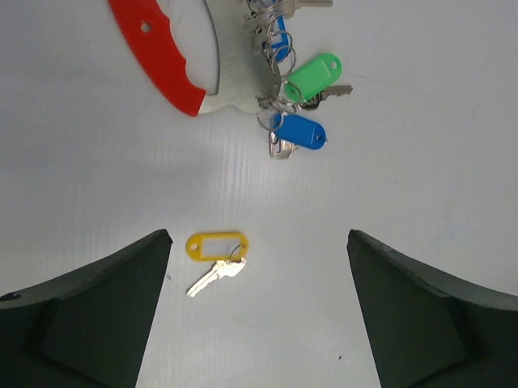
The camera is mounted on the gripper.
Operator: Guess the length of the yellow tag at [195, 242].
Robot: approximately 4.9 cm
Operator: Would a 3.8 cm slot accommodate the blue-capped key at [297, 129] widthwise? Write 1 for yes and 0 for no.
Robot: 1
